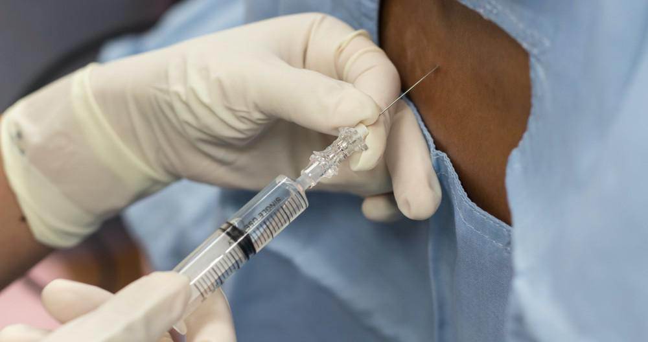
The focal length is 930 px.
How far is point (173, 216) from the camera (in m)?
0.547
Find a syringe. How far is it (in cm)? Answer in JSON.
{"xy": [265, 217], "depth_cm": 40.8}
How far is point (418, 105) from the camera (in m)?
0.424
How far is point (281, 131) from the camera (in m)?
0.459
